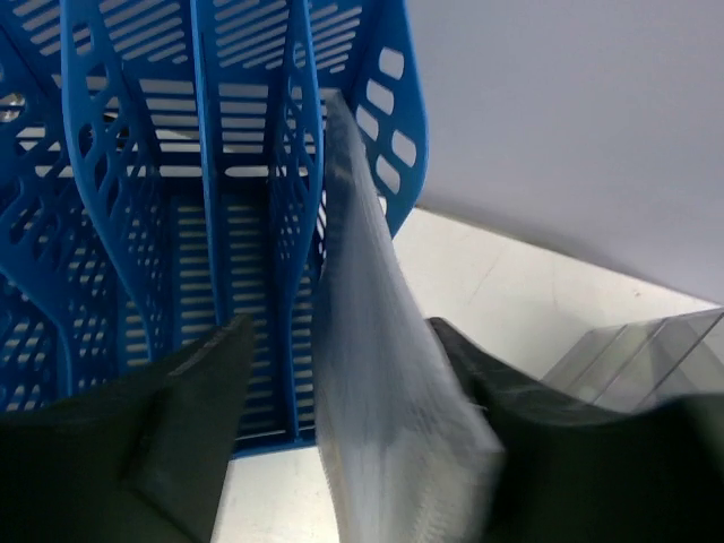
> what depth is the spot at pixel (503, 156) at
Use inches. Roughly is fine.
17 in
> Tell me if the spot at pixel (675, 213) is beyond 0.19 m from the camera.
Yes
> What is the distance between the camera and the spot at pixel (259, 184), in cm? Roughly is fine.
47 cm
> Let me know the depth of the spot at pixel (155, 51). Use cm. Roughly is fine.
27 cm
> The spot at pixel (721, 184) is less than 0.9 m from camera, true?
Yes
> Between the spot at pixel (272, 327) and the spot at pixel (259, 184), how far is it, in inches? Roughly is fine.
6 in
